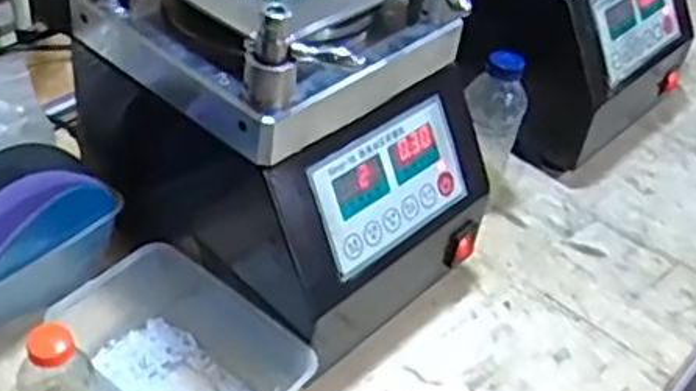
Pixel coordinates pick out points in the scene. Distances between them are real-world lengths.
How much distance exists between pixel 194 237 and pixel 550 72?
39.1cm

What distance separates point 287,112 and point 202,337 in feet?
0.735

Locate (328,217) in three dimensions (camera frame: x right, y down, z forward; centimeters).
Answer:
(-1.4, 1.5, 61.8)

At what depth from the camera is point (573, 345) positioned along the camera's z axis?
2.511 ft

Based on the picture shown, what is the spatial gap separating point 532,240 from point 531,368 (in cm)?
15.0

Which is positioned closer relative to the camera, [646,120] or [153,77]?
[153,77]

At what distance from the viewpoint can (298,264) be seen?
1.982ft

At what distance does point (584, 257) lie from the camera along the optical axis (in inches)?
33.27

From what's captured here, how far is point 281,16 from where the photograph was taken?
52.9 centimetres

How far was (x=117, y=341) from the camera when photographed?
2.247ft

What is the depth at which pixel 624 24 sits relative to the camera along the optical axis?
2.918 ft

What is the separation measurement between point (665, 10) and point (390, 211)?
43.4 cm

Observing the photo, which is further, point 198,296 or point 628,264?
point 628,264

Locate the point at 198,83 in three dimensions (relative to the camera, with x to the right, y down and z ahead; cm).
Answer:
(-10.0, -7.5, 58.1)

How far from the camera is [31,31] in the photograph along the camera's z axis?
3.269 ft

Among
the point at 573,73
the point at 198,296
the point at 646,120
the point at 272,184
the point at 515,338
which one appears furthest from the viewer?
the point at 646,120

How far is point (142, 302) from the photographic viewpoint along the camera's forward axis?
2.325ft

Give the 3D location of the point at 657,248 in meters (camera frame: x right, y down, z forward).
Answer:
(0.298, 0.050, 0.874)

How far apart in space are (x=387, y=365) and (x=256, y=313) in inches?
4.96

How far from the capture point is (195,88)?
0.586 metres

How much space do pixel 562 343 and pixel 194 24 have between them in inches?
16.12

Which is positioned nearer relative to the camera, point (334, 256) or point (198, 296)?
point (334, 256)

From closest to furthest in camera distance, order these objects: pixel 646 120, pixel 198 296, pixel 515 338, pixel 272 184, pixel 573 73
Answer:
pixel 272 184, pixel 198 296, pixel 515 338, pixel 573 73, pixel 646 120
